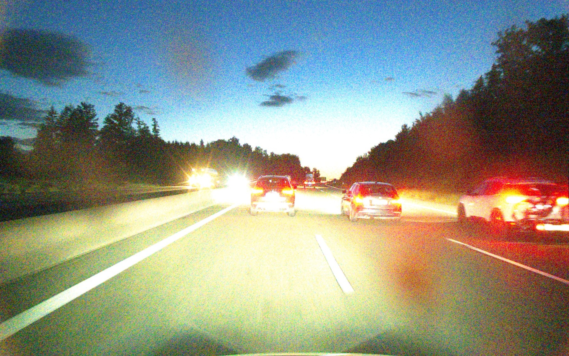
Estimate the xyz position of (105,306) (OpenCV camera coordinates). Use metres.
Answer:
(-2.17, 1.47, 5.66)

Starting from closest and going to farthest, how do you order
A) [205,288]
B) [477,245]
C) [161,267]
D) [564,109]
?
1. [205,288]
2. [161,267]
3. [477,245]
4. [564,109]

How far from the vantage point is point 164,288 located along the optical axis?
21.4 ft

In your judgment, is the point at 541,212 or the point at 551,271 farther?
the point at 541,212

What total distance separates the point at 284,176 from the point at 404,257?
8240 mm

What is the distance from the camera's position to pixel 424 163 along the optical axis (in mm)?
67247

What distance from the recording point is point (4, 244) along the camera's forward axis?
6939 mm

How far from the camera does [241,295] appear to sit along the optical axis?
6313 mm

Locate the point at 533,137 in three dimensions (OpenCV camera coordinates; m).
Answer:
(22.37, -3.24, 43.73)

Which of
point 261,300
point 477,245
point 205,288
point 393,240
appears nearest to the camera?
point 261,300

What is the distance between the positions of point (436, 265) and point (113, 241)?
7005 mm

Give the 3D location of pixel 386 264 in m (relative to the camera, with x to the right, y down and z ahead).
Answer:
(1.77, 1.55, 8.75)

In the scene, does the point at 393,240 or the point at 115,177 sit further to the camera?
the point at 115,177

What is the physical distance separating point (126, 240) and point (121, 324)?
6711 mm

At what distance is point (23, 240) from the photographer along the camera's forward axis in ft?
24.5

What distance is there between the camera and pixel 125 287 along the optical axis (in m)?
6.57

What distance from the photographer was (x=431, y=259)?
9.36m

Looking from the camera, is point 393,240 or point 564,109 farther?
point 564,109

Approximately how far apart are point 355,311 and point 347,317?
0.65 ft

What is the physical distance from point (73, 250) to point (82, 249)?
0.33m

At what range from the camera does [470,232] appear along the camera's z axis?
14299 mm

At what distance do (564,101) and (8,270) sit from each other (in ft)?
202

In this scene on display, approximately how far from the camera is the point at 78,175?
217ft
